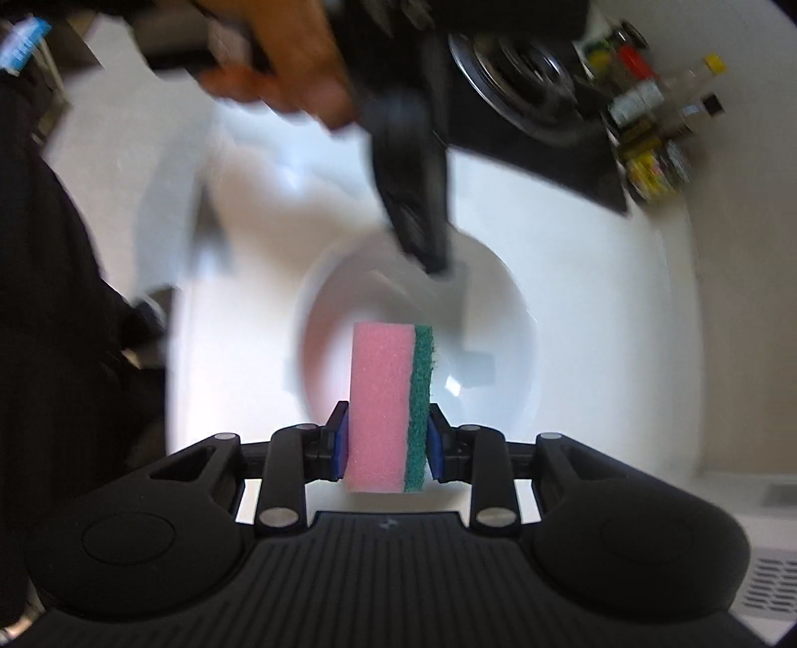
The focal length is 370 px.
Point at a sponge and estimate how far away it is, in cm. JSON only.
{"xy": [391, 356], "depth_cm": 11.9}
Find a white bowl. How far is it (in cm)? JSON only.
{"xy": [477, 313], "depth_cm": 26.8}
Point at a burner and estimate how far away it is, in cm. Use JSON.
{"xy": [516, 75], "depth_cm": 33.7}
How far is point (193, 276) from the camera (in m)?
0.224
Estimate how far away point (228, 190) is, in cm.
23.9
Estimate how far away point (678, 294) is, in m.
0.417
